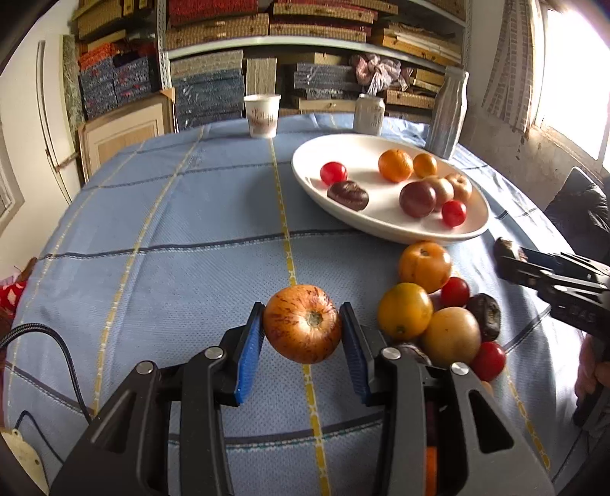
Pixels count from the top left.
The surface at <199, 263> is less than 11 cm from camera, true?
No
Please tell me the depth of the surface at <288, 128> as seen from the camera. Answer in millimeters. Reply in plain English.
The camera is separated from the surface at <288, 128> by 467 mm.
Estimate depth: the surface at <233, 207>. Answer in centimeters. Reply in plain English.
The surface at <233, 207> is at a depth of 25.0 cm.
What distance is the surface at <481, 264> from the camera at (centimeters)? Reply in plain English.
The surface at <481, 264> is at a depth of 20.1 cm.
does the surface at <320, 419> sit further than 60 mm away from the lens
Yes
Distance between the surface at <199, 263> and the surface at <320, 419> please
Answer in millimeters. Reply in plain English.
From the surface at <199, 263> to the surface at <320, 419> it is 155 mm.
